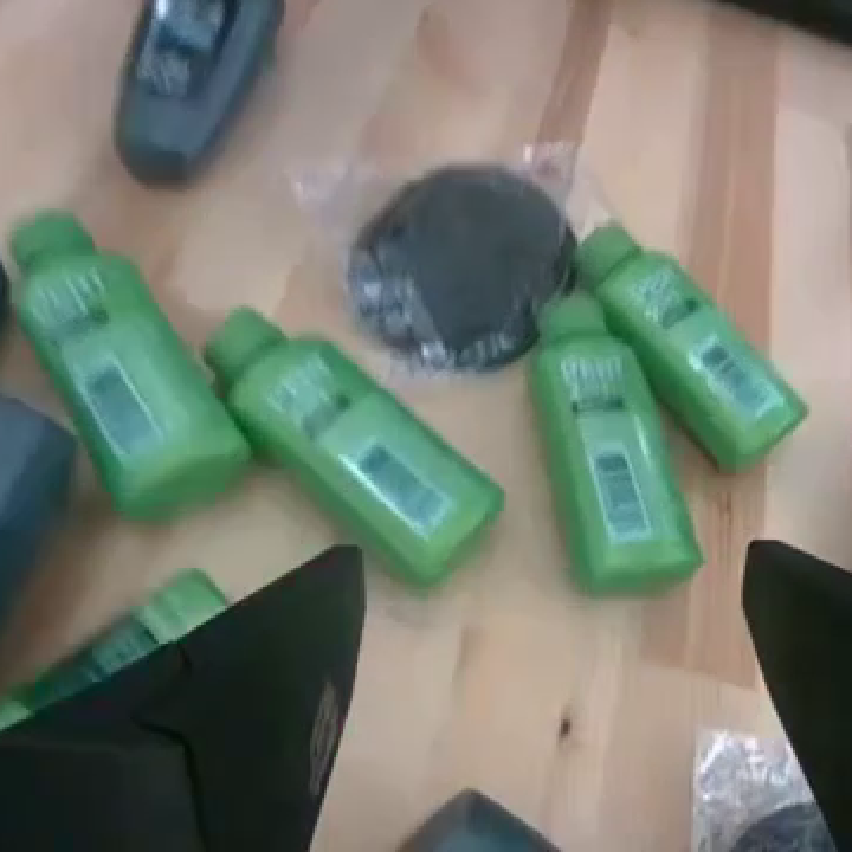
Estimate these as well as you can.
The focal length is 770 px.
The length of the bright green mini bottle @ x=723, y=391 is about 0.099 m.
